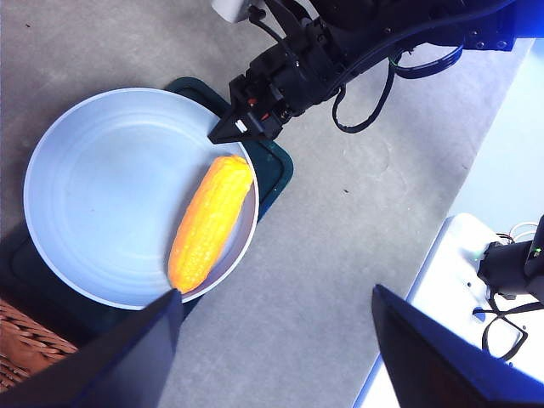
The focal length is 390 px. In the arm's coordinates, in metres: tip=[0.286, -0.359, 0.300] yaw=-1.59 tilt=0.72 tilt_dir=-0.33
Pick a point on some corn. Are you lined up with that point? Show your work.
Corn: pixel (210, 217)
Where the gripper would land if lowered vertically: (206, 322)
Gap right in the image ≈ -0.007 m
Gap up in the image ≈ 0.090 m
Image right, in the arm's axes = (cos(yaw), sin(yaw)) = (cos(-1.59), sin(-1.59)) = (-0.019, -1.000)
Image up, in the arm's axes = (-sin(yaw), cos(yaw)) = (1.000, -0.019)
Move = gap right × image right + gap up × image up = -0.007 × (-0.019, -1.000) + 0.090 × (1.000, -0.019) = (0.090, 0.005) m
Goal = tip + move = (0.286, -0.359) + (0.090, 0.005) = (0.376, -0.354) m
Distance to move = √(0.090² + 0.005²) = 0.090 m
Lined up (within 0.02 m)? 0.090 ≥ 0.02, so no
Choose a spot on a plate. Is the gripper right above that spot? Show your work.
Plate: pixel (116, 170)
Where the gripper would land if lowered vertically: (206, 322)
Gap right in the image ≈ -0.098 m
Gap up in the image ≈ 0.143 m
Image right, in the arm's axes = (cos(yaw), sin(yaw)) = (cos(-1.59), sin(-1.59)) = (-0.019, -1.000)
Image up, in the arm's axes = (-sin(yaw), cos(yaw)) = (1.000, -0.019)
Move = gap right × image right + gap up × image up = -0.098 × (-0.019, -1.000) + 0.143 × (1.000, -0.019) = (0.145, 0.095) m
Goal = tip + move = (0.286, -0.359) + (0.145, 0.095) = (0.431, -0.264) m
Distance to move = √(0.145² + 0.095²) = 0.173 m
Lined up (within 0.02 m)? 0.173 ≥ 0.02, so no
